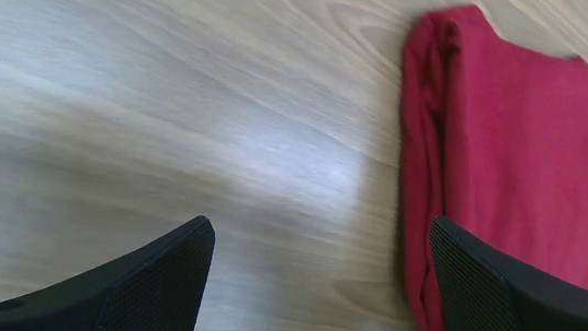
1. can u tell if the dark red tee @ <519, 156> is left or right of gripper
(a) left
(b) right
b
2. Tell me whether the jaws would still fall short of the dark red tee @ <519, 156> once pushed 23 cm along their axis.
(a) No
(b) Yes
a
